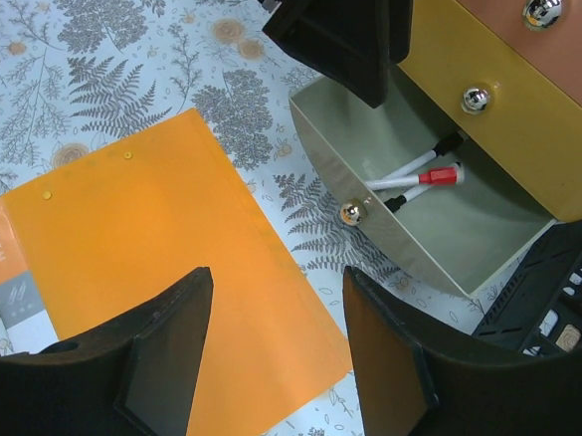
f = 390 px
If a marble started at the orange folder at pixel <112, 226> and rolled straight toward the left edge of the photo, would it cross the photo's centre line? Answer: no
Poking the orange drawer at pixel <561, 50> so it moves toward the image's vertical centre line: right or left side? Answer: right
